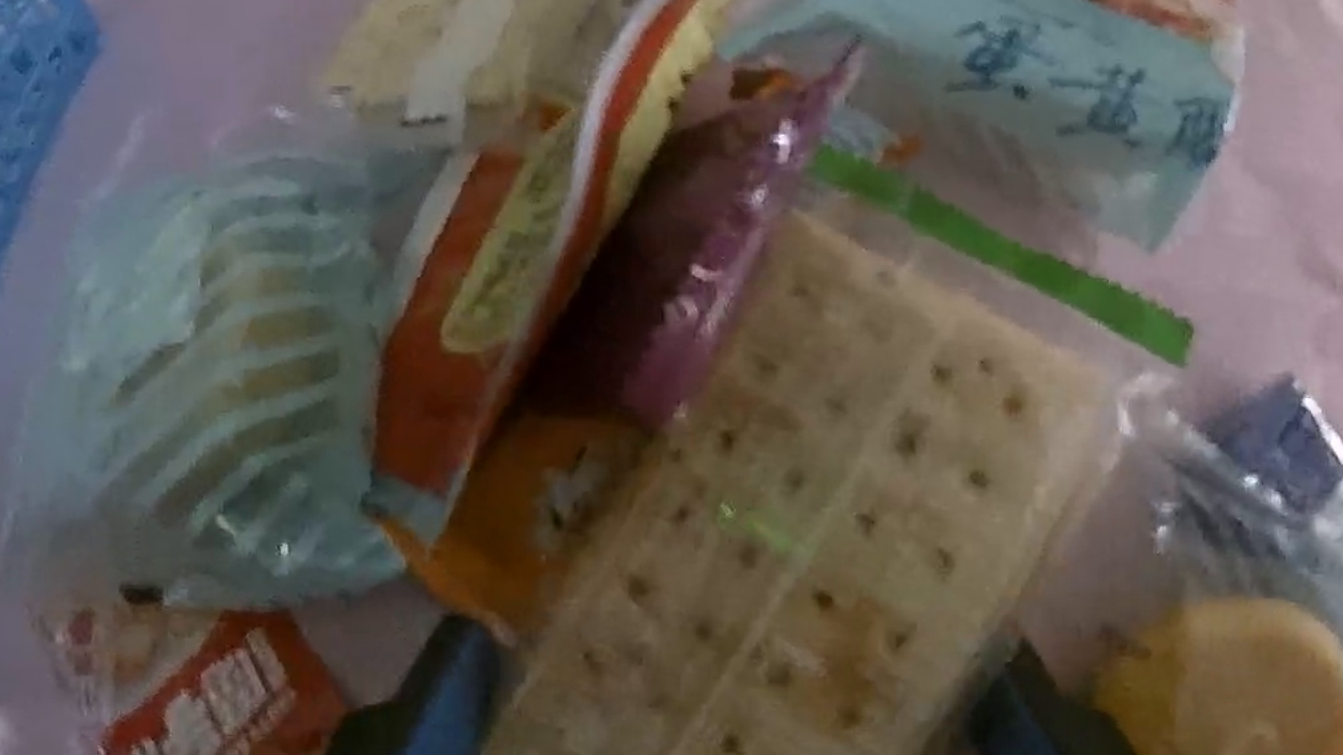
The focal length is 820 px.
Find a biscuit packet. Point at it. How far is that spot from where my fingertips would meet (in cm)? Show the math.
Where the fingertips would meet: at (735, 640), depth ≈ 12.9 cm
Biscuit packet: at (780, 614), depth ≈ 10.5 cm
Forward = object depth - fingertip depth = 10.5 - 12.9 = -2.4 cm
Right of the fingertips ≈ 0.6 cm
Down from the fingertips ≈ -1.0 cm
Distance = sqrt(forward^2 + right^2 + down^2) = sqrt((-2.4)^2 + 0.6^2 + (-1.0)^2) = 2.7 cm
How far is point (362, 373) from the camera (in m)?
0.121
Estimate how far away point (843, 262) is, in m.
0.117
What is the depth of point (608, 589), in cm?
10.9
